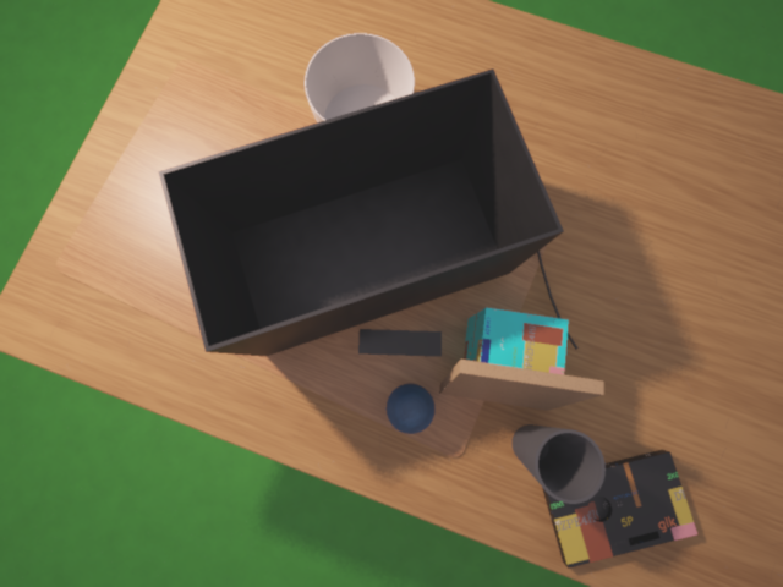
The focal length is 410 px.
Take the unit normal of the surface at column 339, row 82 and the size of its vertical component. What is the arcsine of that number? 11°
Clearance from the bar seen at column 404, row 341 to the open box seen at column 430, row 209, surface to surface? 5 mm
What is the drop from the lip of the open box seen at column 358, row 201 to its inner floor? 168 mm
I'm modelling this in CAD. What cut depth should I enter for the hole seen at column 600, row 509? 8 mm
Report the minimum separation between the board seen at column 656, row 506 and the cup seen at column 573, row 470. 17 mm
